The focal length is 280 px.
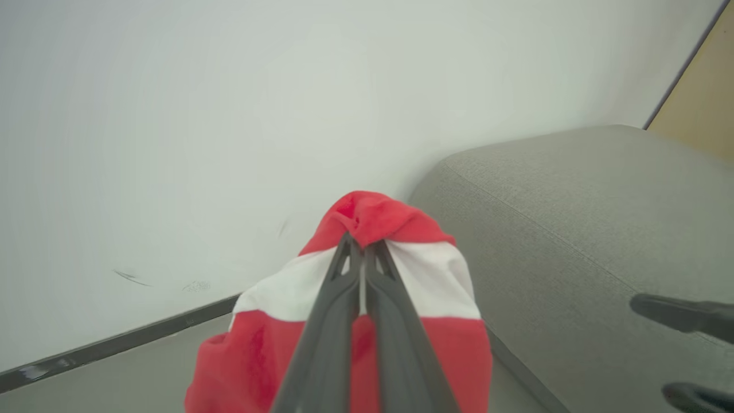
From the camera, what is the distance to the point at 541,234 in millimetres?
427

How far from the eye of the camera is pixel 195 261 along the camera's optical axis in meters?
0.502

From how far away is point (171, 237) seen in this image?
453 millimetres

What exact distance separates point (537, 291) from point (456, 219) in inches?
6.99

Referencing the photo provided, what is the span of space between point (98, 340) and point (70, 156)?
367 mm

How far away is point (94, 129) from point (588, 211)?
27.11 inches

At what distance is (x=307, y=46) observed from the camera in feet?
1.306

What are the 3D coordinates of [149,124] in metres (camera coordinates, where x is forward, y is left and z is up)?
(0.354, 0.279, 0.098)

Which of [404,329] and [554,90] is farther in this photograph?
[554,90]

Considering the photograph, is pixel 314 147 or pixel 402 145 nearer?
pixel 314 147

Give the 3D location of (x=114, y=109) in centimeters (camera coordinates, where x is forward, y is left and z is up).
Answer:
(32.6, 30.3, 10.9)

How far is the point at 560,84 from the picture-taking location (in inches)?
30.33

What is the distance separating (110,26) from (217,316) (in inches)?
21.35

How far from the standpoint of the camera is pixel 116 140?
0.344 m

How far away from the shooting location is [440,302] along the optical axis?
9.1cm

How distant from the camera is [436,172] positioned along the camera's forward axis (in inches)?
23.46

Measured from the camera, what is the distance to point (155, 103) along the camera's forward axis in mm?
345

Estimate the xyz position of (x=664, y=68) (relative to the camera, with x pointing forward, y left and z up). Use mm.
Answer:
(1127, -1285, 566)

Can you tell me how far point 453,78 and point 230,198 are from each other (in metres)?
0.480

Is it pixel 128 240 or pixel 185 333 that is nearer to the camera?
pixel 128 240

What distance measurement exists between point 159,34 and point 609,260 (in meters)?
0.632

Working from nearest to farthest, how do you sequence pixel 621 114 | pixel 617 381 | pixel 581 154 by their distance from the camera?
pixel 617 381 < pixel 581 154 < pixel 621 114

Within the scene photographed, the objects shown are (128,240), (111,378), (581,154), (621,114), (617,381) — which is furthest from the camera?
(621,114)
